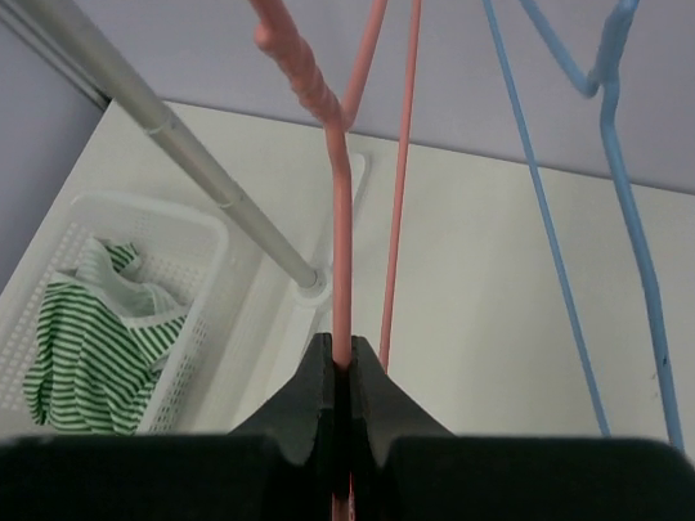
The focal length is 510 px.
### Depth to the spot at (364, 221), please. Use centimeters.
roughly 63.8 centimeters

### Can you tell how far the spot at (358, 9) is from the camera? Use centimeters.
roughly 47.4 centimeters

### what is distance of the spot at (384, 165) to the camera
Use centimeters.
roughly 66.2 centimeters

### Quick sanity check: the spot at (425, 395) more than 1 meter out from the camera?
no

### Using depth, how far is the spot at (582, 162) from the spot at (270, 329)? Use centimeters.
roughly 41.1 centimeters

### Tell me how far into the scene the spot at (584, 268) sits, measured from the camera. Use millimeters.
roughly 543 millimeters

